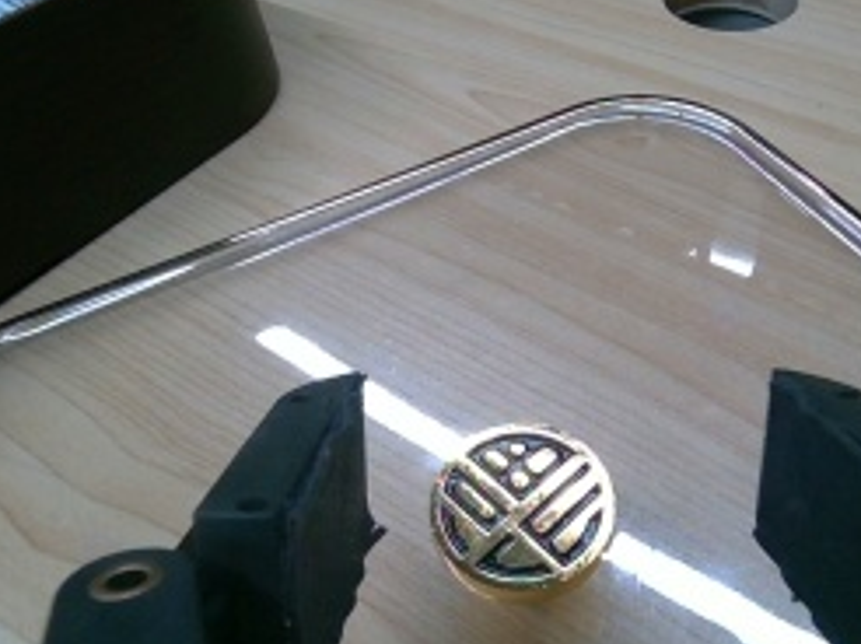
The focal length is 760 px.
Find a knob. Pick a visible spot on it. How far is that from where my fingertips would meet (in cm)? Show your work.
Where the fingertips would meet: at (559, 415), depth ≈ 11.2 cm
Knob: at (523, 509), depth ≈ 13.2 cm
Ahead = object depth − fingertip depth = 13.2 − 11.2 = 2.0 cm
Right of the fingertips ≈ -0.5 cm
Down from the fingertips ≈ 1.8 cm
Straight-line distance = √(ahead² + right² + down²) = √(2.0² + (-0.5)² + 1.8²) = 2.7 cm
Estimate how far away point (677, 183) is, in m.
0.225
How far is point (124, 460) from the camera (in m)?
0.180
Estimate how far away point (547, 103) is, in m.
0.255
